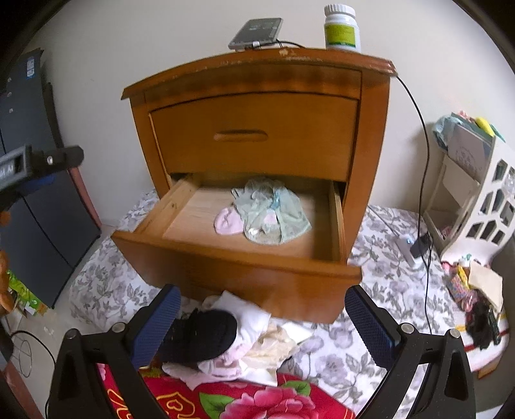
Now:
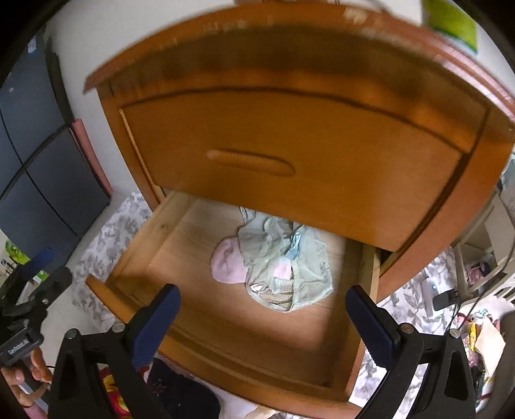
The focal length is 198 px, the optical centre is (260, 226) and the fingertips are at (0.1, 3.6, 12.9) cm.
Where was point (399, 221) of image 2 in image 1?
[337, 154]
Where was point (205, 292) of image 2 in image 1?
[213, 243]
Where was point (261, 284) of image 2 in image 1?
[256, 228]
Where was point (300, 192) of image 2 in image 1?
[272, 149]
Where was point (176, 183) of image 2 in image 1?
[188, 163]
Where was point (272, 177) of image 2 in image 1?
[254, 143]
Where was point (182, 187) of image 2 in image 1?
[191, 168]
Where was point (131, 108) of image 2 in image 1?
[158, 112]
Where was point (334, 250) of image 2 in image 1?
[307, 207]
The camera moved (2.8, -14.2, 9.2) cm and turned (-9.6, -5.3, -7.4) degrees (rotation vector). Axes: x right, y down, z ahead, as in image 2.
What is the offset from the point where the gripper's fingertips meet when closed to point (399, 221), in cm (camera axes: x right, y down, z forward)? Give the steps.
Same point in image 1: (337, 154)
Lens distortion: too large to triangulate
Depth ≈ 16.6 cm
Right of the camera ≈ 14.1 cm
Down from the camera ≈ -0.5 cm
Offset = (right, down, depth) - fingertips = (14.1, -0.5, 16.6) - (0.1, 3.6, 12.9) = (14.0, -4.1, 3.7) cm
Is that point where the fingertips would close? no
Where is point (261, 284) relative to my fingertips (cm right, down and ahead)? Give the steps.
Same point in image 1: (256, 228)
Lens distortion: small
Corrected for the turn = (256, 228) rotated by (9.6, 5.3, 7.4) degrees = (276, 195)
Shift in y = 195 - 284 = -89 px
Pixels from centre = 195 - 226 = -31 px
Depth = (focal length * move down - pixels from centre * move ahead) / shift = (198 * (-14.2) - (-31) * 9.2) / (-89) = (-2811.6 - (-285.2)) / (-89) = -2526.4 / (-89) = 28.4 cm
Right of the camera = (x - centre x) * depth / focal length = (261 - 260) * 28.4 / 198 = 0.1 cm
Down from the camera = (y - centre y) * depth / focal length = (284 - 226) * 28.4 / 198 = 8.3 cm
Offset = (right, down, depth) - fingertips = (0.1, 8.3, 28.4) - (0.1, 3.6, 12.9) = (0.0, 4.7, 15.5) cm
Is that point where the fingertips would close? no
